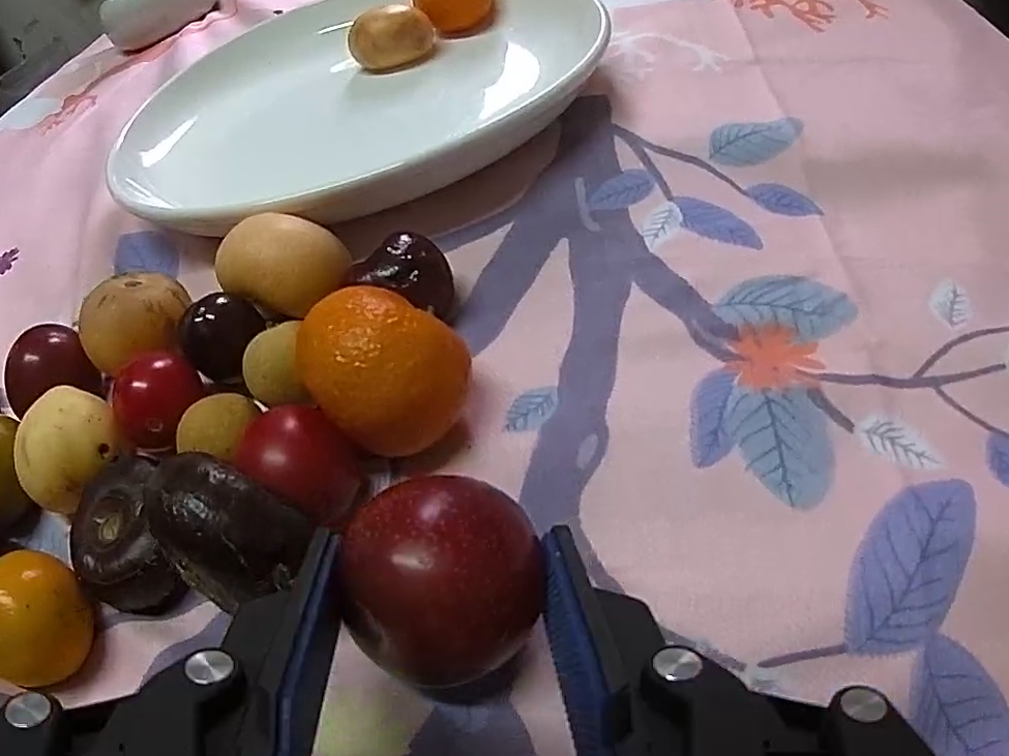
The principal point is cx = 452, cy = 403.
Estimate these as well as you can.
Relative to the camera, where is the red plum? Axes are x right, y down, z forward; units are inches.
0.0, 1.2, 3.9

